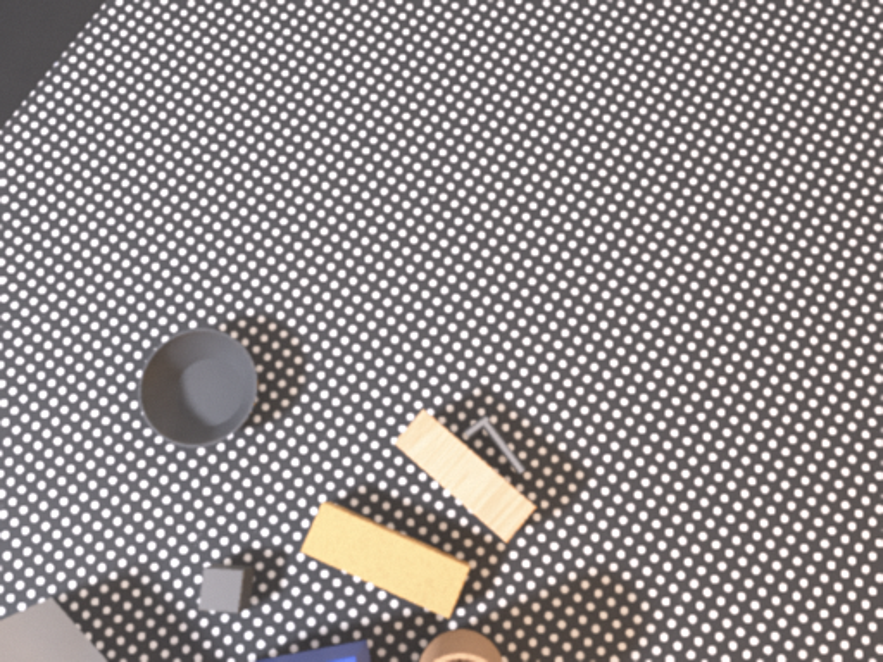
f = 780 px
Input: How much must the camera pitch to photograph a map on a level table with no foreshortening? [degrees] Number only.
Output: 13
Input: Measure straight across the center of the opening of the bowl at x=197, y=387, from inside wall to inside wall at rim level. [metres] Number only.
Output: 0.081
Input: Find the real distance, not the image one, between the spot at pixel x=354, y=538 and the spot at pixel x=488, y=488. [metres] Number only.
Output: 0.098
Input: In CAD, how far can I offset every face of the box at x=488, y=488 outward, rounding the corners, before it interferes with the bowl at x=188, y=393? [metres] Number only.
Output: 0.104
